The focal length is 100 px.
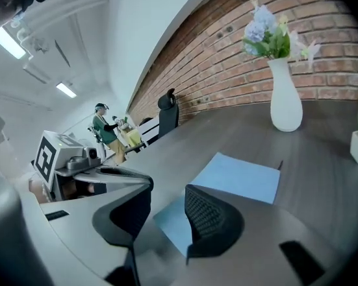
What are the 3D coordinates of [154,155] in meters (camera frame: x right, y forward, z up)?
(-0.120, 0.481, -0.063)

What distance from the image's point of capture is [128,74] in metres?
1.232

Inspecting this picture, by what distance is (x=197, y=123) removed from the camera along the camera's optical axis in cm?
63.4

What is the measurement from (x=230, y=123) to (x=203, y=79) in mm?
457

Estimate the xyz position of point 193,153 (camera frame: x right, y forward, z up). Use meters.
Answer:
(0.055, 0.358, -0.038)

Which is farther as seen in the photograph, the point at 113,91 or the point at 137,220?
the point at 113,91

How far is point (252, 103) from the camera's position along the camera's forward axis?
1.620 feet

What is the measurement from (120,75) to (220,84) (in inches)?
78.28

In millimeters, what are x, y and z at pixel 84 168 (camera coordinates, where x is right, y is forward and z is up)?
(-140, 106, -42)

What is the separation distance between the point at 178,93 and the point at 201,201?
1044 millimetres

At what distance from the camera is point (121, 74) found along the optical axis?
4.768 feet

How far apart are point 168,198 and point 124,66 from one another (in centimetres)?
189.0

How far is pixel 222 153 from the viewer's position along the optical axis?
11.47 inches

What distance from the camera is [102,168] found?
136mm

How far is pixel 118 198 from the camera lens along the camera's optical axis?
0.194ft

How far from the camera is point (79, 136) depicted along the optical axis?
2.649 meters

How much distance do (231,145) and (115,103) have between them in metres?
4.359

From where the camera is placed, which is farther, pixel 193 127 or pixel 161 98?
pixel 161 98

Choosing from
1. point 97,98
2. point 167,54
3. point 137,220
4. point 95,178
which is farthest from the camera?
point 97,98

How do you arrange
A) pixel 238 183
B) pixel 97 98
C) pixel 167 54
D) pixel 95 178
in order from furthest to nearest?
pixel 97 98, pixel 167 54, pixel 238 183, pixel 95 178

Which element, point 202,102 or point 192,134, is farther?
point 202,102

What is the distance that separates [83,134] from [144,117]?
290.1 centimetres

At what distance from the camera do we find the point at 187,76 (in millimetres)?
739
